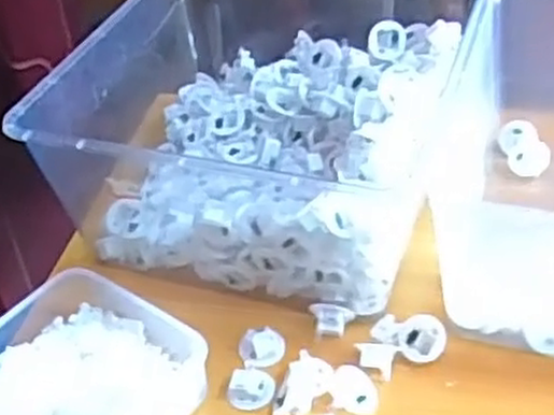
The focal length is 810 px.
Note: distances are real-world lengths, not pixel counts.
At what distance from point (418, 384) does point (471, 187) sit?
0.679 feet

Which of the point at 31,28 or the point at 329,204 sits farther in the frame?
the point at 31,28

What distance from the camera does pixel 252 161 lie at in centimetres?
68.4

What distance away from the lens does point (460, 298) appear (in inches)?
23.35

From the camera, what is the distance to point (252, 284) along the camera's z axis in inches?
24.08

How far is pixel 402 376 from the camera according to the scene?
55.8 cm

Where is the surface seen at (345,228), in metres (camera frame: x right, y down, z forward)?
(0.045, 0.014, 0.536)

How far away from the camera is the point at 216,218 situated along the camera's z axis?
0.577m

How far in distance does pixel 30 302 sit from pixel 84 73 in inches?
7.42

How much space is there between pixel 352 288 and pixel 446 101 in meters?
0.186

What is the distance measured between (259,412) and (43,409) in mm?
146

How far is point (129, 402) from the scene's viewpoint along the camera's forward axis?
1.805 feet

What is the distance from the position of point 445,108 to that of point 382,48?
8.3cm

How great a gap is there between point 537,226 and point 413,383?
0.186 meters

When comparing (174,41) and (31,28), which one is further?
(31,28)

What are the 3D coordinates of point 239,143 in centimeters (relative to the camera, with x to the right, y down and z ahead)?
(-3.2, -5.5, 69.5)

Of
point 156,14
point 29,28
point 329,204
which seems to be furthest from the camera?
point 29,28

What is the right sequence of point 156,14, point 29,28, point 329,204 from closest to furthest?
point 329,204
point 156,14
point 29,28

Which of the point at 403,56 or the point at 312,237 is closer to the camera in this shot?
the point at 312,237

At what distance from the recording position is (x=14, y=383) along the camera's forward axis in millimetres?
553

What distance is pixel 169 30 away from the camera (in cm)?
74.8

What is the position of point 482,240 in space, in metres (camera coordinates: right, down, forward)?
(0.162, 0.026, 0.646)

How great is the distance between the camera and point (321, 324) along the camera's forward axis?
1.911ft
